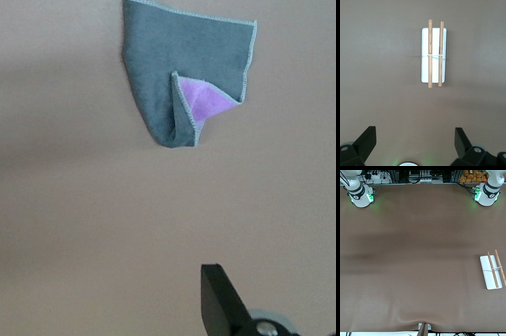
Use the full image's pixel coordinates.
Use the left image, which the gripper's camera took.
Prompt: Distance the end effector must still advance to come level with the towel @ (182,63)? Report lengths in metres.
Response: Approx. 0.376 m.

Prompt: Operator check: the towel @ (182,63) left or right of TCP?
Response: Right, judging by the image.

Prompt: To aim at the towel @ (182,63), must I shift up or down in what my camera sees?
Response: Looks like up.

